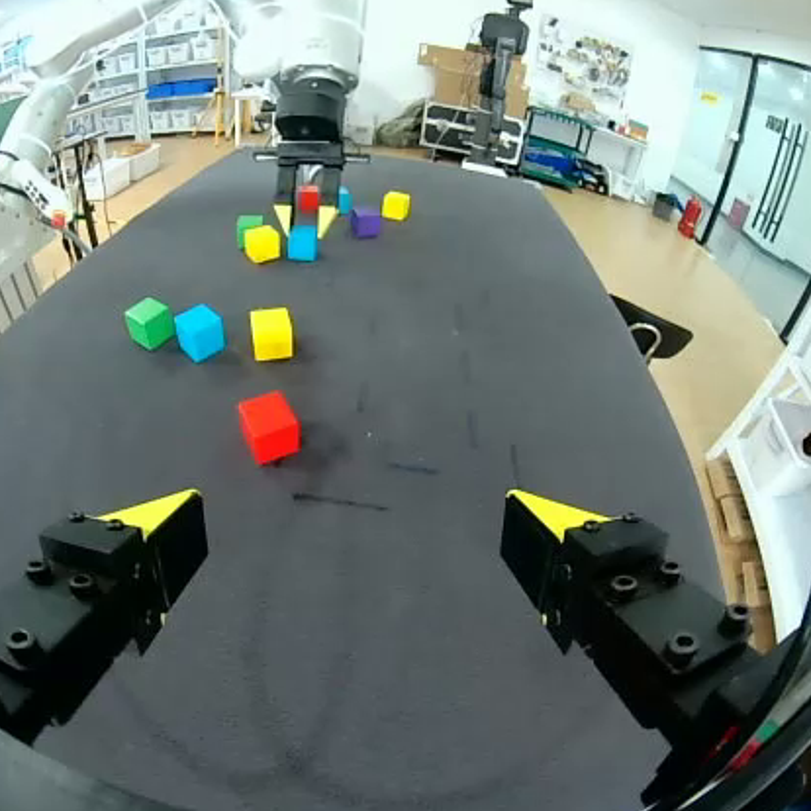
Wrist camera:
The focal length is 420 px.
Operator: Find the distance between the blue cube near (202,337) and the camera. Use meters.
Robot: Around 0.310 meters.
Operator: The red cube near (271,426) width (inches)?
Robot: Around 1.3 inches.
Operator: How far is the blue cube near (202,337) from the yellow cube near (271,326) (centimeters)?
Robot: Around 5.7 centimeters.
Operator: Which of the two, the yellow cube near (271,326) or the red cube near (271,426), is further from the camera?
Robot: The yellow cube.
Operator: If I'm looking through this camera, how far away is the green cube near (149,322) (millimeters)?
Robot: Around 309 millimeters.
